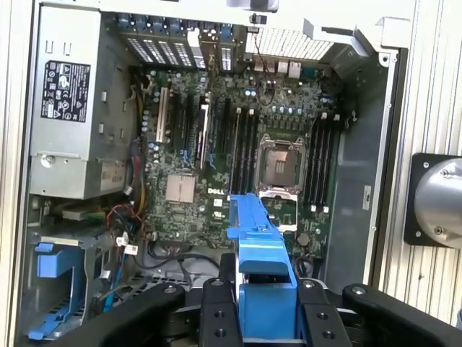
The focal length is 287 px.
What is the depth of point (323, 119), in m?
0.466
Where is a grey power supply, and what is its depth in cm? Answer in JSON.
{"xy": [68, 108], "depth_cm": 32.0}
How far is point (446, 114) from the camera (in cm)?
49.0
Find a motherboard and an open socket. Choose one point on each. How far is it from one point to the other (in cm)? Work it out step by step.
Motherboard: pixel (238, 145), depth ≈ 46.7 cm
Open socket: pixel (279, 162), depth ≈ 47.0 cm
Gap in the image plane ≈ 7.5 cm
Depth gap = 47.0 - 46.7 = 0.3 cm
Distance = √(gap in the image plane² + depth gap²) = √(7.5² + 0.3²) = 7.5 cm
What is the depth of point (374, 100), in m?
0.360
